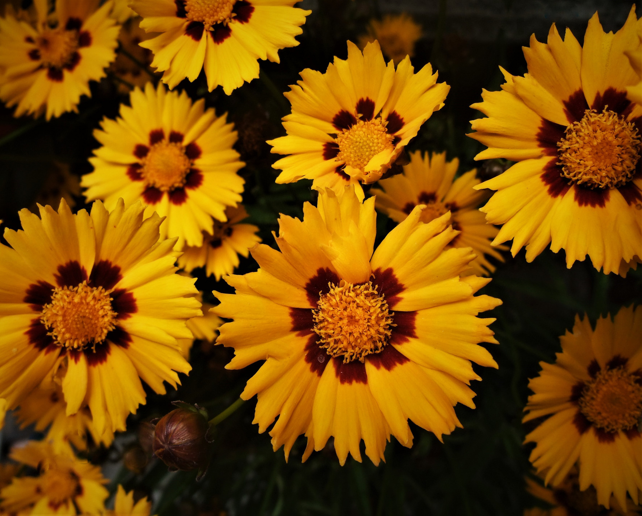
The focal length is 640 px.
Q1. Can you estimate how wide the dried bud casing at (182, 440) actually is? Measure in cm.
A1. 1.1 centimetres

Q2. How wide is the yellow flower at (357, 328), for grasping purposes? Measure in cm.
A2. 4.8 centimetres

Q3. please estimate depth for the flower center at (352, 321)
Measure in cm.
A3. 10.9 centimetres

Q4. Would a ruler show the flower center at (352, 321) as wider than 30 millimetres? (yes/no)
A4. no

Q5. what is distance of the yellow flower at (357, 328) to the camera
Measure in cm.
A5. 10.9 centimetres

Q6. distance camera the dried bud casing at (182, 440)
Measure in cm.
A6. 11.1 centimetres

